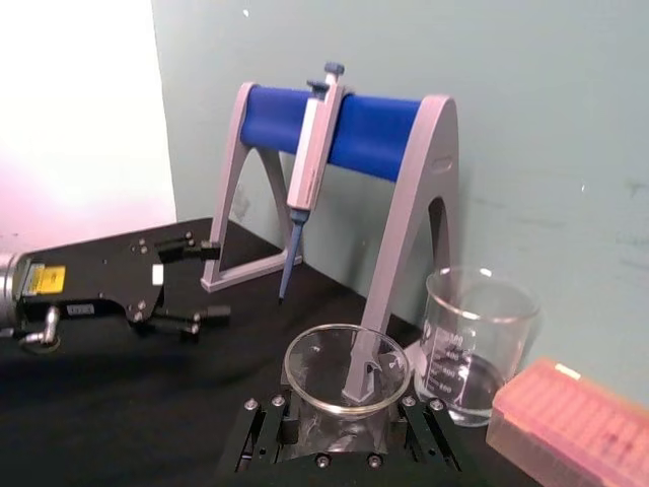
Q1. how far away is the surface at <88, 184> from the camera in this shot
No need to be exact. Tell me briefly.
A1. Around 0.94 meters.

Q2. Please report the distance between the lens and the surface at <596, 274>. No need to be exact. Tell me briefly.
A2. 0.33 meters or so.

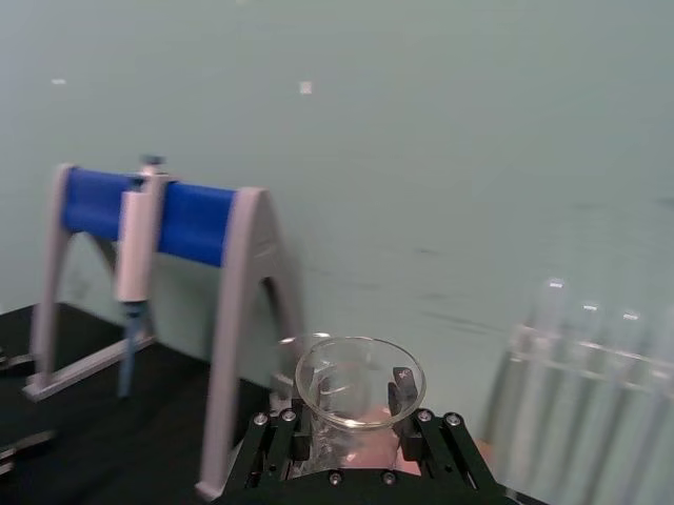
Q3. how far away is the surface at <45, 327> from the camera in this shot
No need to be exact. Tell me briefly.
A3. Around 0.48 meters.

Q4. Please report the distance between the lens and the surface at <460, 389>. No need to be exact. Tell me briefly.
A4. 0.40 meters or so.

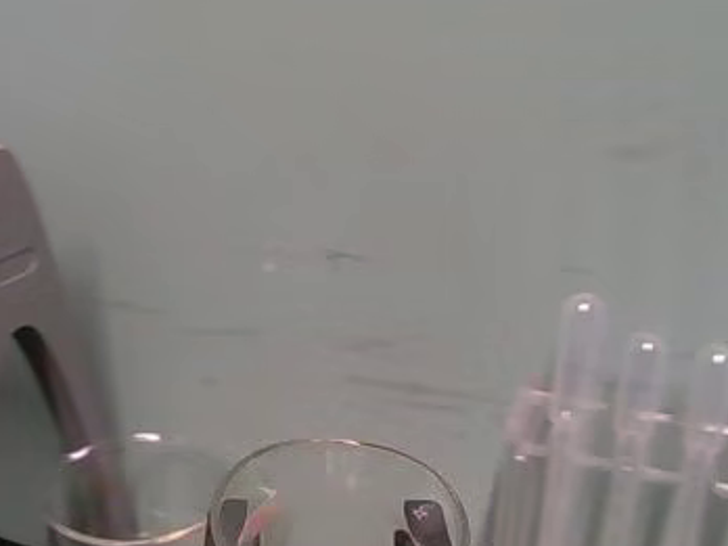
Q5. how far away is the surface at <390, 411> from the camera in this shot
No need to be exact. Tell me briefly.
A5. Around 0.40 meters.

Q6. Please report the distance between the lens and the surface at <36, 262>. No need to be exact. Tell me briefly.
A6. 0.35 meters or so.

